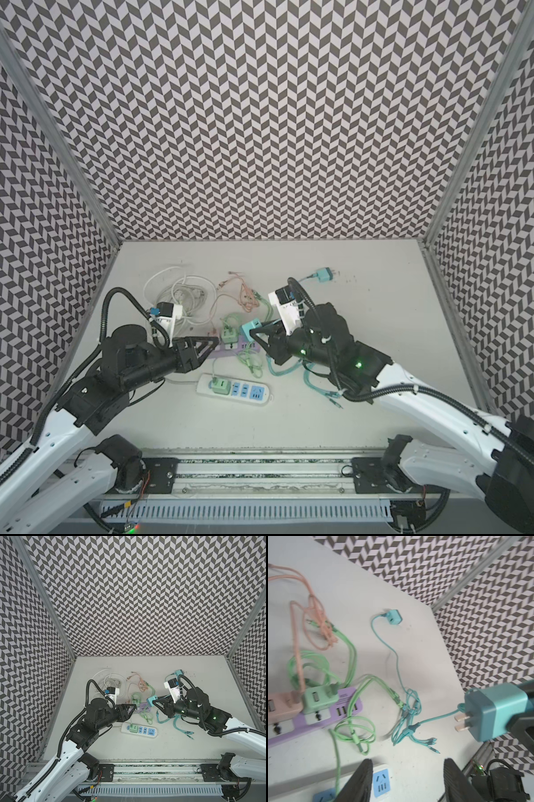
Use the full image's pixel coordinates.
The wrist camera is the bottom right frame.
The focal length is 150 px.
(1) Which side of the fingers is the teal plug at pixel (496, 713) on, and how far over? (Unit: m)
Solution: Close to 0.074 metres to the right.
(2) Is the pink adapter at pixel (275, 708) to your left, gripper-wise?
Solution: Yep
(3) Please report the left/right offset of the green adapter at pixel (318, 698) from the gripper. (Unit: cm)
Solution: I'd say 11.5 centimetres to the left.
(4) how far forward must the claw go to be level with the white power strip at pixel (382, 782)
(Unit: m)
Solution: That'd be 0.103 metres.
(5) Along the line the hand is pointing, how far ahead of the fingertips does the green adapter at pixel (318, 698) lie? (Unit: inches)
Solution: 4.3 inches more.
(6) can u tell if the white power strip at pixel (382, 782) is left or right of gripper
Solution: Going by the photo, left.
